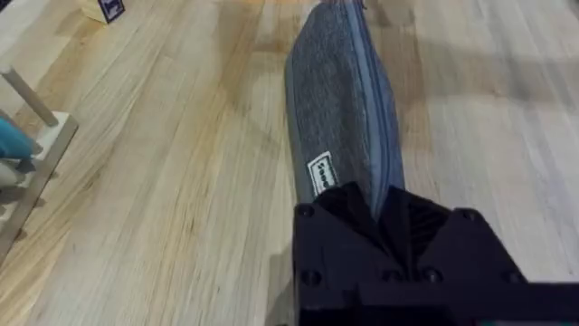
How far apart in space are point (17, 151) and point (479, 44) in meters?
0.45

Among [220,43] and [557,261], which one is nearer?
[557,261]

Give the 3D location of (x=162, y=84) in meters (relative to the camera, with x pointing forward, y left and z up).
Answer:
(0.312, 0.118, 0.077)

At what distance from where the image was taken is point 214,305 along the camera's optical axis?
0.21m

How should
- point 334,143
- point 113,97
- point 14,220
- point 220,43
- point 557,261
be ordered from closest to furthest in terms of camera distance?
point 334,143, point 14,220, point 557,261, point 113,97, point 220,43

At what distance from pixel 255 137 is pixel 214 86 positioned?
71 mm

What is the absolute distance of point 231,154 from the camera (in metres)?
0.28

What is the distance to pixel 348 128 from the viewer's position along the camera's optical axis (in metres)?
0.20

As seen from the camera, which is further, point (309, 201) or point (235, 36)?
point (235, 36)

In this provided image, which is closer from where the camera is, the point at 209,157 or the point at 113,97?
the point at 209,157

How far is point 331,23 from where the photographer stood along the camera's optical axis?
224 mm

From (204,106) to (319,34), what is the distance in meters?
0.13

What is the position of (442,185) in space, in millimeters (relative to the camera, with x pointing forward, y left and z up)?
(277, -131, -16)

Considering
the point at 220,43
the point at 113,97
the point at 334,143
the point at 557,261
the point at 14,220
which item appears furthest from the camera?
the point at 220,43

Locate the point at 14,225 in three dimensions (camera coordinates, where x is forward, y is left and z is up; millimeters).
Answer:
(225, 186, -40)

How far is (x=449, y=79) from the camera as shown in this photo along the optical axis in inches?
13.68

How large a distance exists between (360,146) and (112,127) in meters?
0.21

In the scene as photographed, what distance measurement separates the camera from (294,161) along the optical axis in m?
0.27

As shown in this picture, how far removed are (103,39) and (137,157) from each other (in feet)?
0.51

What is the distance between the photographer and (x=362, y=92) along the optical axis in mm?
192

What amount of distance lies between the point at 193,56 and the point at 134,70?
0.190 feet

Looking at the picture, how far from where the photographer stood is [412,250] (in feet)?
0.47

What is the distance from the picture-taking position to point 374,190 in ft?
0.57
